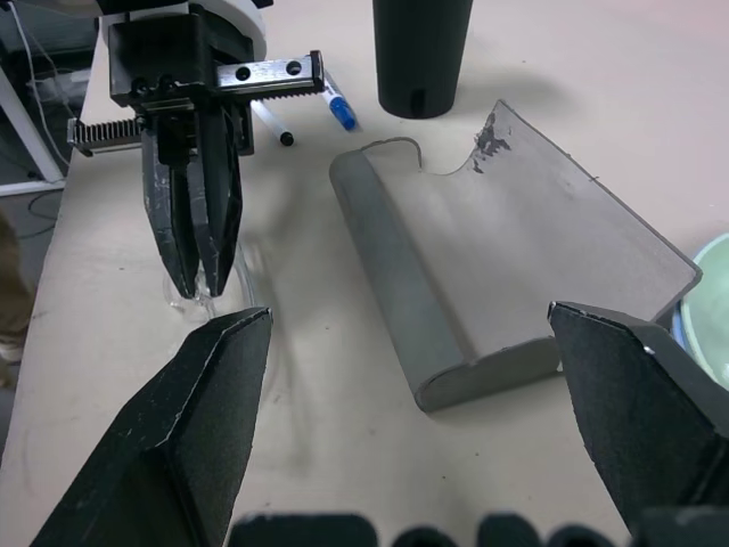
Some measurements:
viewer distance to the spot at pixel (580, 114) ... 31.5 cm
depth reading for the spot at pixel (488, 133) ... 25.0 cm
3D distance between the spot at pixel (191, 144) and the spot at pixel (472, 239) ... 13.7 cm
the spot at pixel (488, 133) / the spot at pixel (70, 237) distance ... 23.5 cm
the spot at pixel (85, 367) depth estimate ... 17.9 cm
